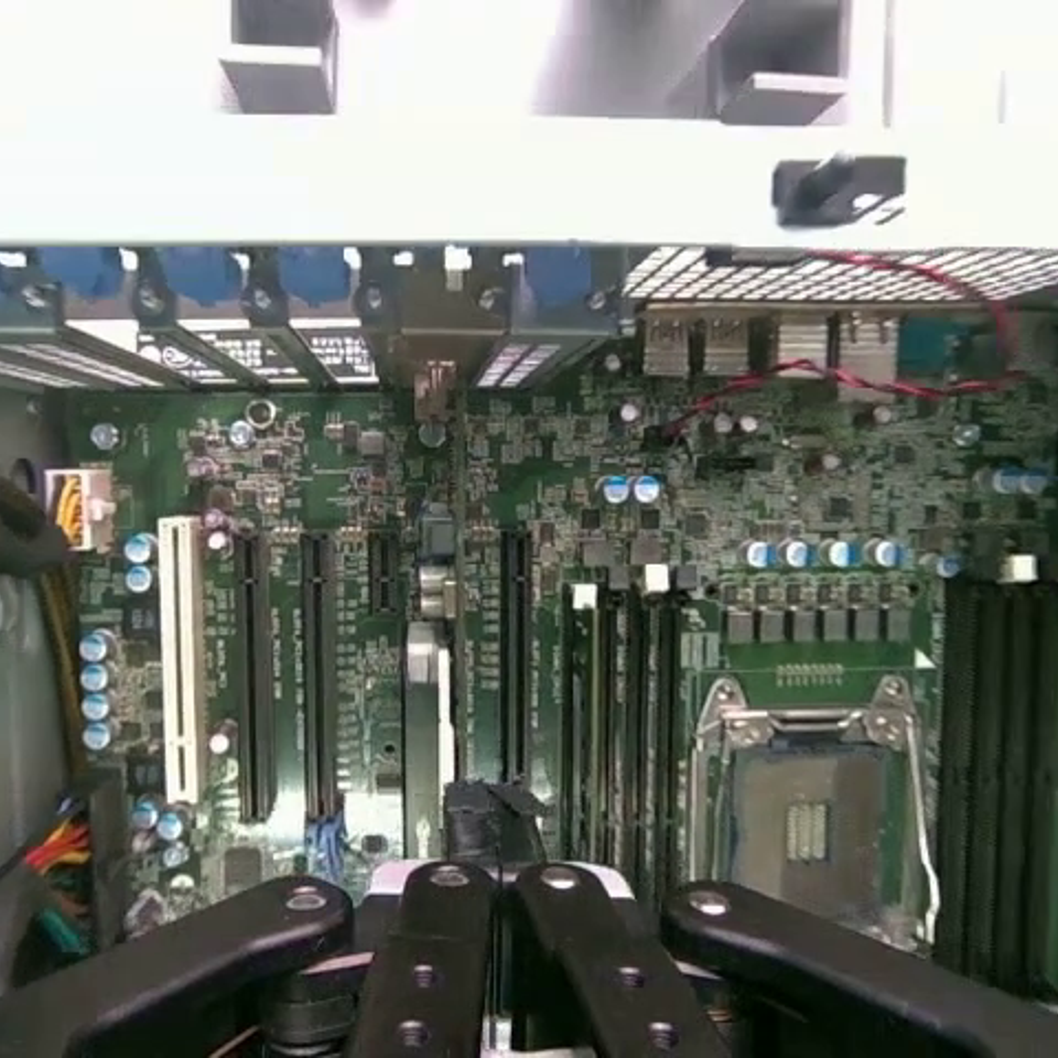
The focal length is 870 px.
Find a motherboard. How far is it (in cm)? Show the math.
Location: (638, 596)
Endpoints: (82, 637), (944, 650)
Span in the image = √((944 − 82)² + (650 − 637)²) = 862 px
Actual span ≈ 27.2 cm
Depth = focal length × actual span / span in the image = 870 × 27.2 / 862 = 27.5 cm
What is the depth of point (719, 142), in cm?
11.9
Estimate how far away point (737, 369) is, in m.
0.256
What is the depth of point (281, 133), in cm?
11.6
